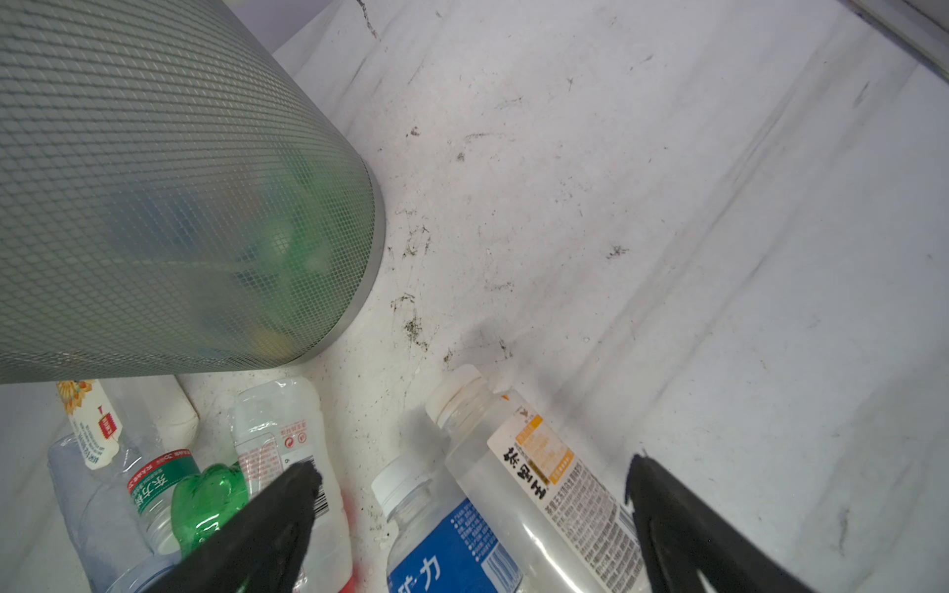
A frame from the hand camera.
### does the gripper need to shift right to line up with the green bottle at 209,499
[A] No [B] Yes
A

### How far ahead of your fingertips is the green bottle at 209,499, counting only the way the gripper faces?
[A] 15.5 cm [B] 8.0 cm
B

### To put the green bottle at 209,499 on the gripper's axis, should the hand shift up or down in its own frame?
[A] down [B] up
A

